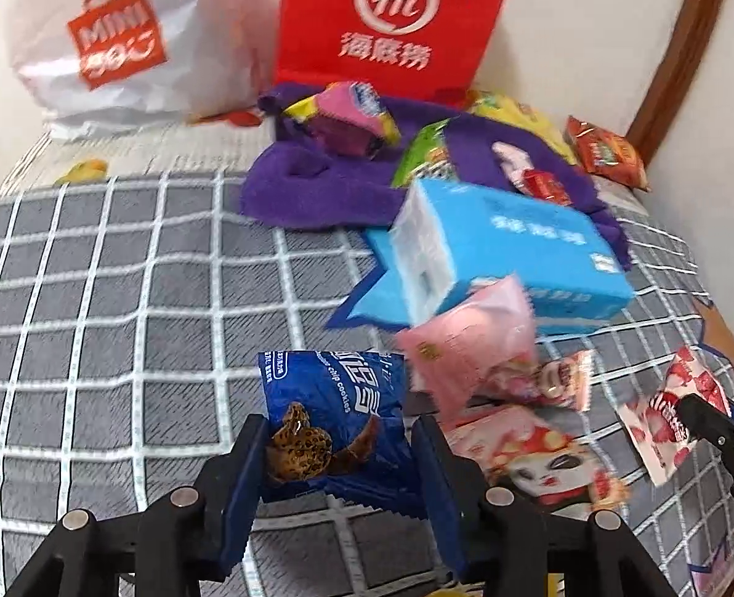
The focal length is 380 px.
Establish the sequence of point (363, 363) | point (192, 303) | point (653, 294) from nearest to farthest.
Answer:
point (363, 363)
point (192, 303)
point (653, 294)

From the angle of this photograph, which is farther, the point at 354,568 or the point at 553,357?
the point at 553,357

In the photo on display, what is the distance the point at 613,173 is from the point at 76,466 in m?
0.746

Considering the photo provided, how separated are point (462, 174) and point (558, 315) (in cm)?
19.1

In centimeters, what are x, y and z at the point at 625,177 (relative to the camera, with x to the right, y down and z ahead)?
(46.1, -22.3, 53.4)

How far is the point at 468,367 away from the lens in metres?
0.168

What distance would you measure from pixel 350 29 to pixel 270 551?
431 millimetres

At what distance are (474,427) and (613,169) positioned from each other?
0.587 metres

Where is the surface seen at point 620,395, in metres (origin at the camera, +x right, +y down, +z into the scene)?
(0.190, 0.067, 0.229)

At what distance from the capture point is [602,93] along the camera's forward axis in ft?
1.725

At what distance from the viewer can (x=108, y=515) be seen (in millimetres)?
113

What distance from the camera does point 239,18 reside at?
0.301 m

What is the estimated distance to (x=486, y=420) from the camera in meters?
0.166

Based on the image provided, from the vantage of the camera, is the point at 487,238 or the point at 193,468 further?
the point at 487,238

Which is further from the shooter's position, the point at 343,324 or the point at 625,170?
the point at 625,170

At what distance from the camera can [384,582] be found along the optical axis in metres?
0.124

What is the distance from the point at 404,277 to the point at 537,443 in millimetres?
131

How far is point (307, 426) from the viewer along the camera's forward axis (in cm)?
10.4

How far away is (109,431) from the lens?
14.0cm

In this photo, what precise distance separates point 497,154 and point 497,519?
0.395m

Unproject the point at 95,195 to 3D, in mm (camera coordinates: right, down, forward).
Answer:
(-198, -81, 220)

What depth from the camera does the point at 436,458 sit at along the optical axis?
0.088m

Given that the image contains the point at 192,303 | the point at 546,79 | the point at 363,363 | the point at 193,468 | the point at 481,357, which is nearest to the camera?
the point at 363,363
